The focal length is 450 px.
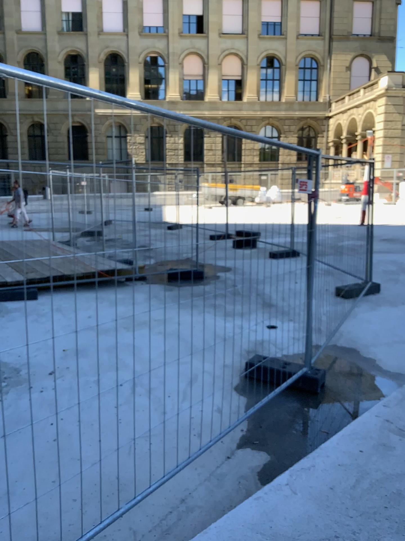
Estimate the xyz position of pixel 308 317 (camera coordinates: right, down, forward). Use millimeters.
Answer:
(835, 383, 3627)

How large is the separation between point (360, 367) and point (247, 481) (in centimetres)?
207

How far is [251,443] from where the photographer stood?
3.05 meters

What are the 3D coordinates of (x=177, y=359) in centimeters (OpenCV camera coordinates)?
(-26, 89, 450)

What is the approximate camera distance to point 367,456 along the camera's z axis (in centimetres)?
264

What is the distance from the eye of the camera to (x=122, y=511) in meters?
2.36

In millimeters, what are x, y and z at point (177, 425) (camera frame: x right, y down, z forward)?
(-188, 1116, 3262)

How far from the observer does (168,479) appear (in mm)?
2596

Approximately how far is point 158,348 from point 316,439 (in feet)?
7.02

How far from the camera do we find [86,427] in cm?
321

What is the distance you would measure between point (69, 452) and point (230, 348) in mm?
2236

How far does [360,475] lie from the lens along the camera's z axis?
8.04ft

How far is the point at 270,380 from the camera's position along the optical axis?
3943 mm

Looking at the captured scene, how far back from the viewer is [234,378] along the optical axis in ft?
13.3

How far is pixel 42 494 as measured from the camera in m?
2.51

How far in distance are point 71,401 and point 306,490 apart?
204 cm
